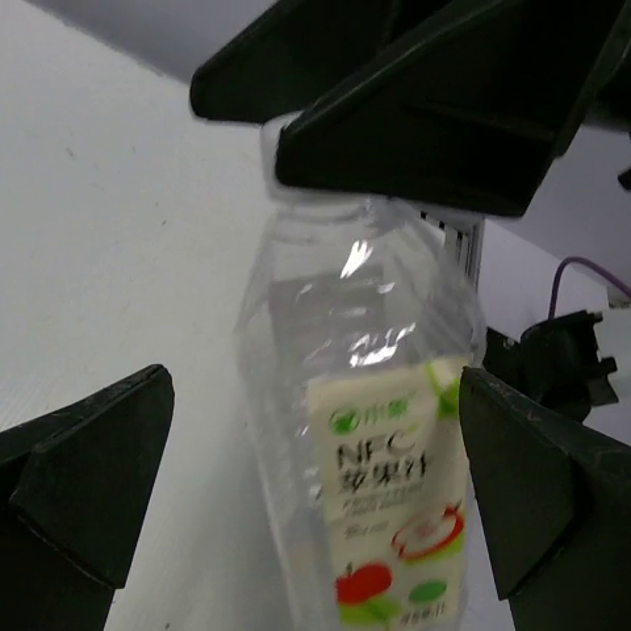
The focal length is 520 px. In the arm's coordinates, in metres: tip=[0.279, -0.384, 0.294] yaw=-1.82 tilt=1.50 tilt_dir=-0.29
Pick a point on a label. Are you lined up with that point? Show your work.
Label: pixel (388, 488)
Going straight down, the gripper lands at: (157, 550)
Error right in the picture ~ 0.046 m
Error up in the picture ~ -0.015 m (as if seen from straight overhead; perspective puts the point's pixel above the landing spot)
Picture right, in the arm's axes = (cos(yaw), sin(yaw)) = (cos(-1.82), sin(-1.82)) = (-0.247, -0.969)
Picture up, in the arm's axes = (-sin(yaw), cos(yaw)) = (0.969, -0.247)
Move = error right * picture right + error up * picture up = 0.046 * (-0.247, -0.969) + (-0.015) * (0.969, -0.247) = (-0.026, -0.041) m
New position = tip + move = (0.279, -0.384) + (-0.026, -0.041) = (0.253, -0.425) m
Length of the move = sqrt((-0.026)**2 + (-0.041)**2) = 0.049 m
Lined up (within 0.02 m)? 0.049 >= 0.02, so no
